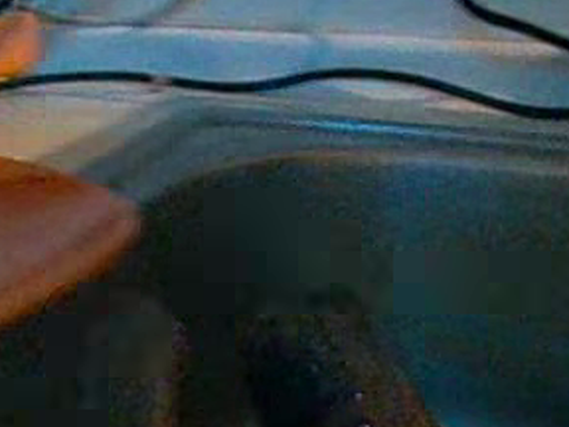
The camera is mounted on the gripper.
From the viewpoint of this shot, is the spot at pixel (338, 192) under 30 centimetres away? Format: JSON
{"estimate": false}
Okay, the spot at pixel (139, 123) versus the spot at pixel (157, 36): which one's closer to the camera? Format: JSON
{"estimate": "spot at pixel (139, 123)"}
checking depth order, the spot at pixel (261, 402) or the spot at pixel (87, 121) nearer the camera? Format: JSON
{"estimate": "spot at pixel (261, 402)"}
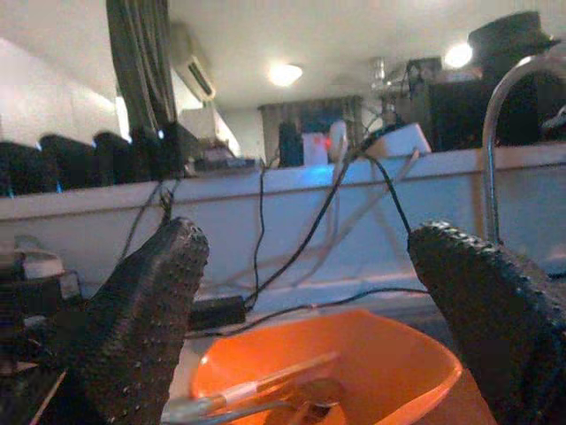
From the viewpoint of this shot, is the spot at pixel (449, 190) under 80 centimetres away? Format: JSON
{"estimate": true}
Okay, the spot at pixel (207, 191) versus the spot at pixel (527, 316): which one's closer to the camera? Format: JSON
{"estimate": "spot at pixel (527, 316)"}
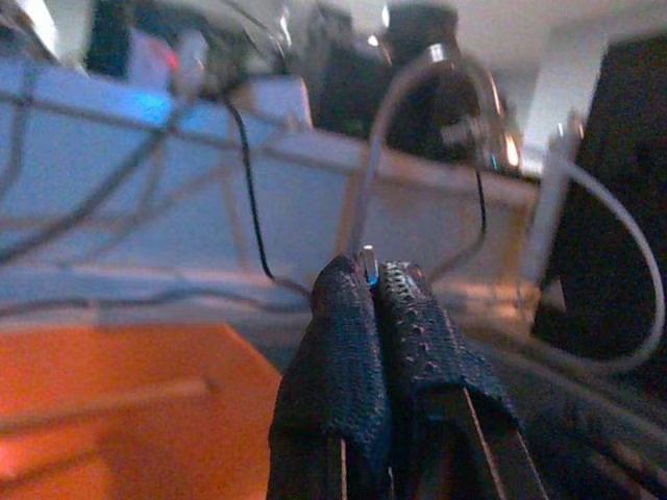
From the viewpoint of this shot, is the spot at pixel (420, 178) under 40 centimetres away? Format: JSON
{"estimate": false}
Okay, the spot at pixel (142, 71) versus the spot at pixel (466, 171): which one's closer to the camera? Format: JSON
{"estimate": "spot at pixel (142, 71)"}
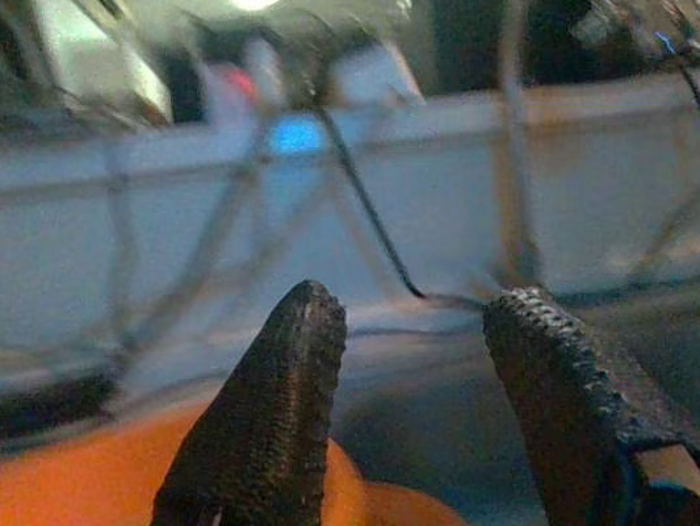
From the viewpoint of this shot, is the spot at pixel (166, 61) under 30 centimetres away? Format: JSON
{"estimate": false}
Okay, the spot at pixel (239, 268) versus the spot at pixel (263, 370): which one's closer to the camera? Format: JSON
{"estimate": "spot at pixel (263, 370)"}
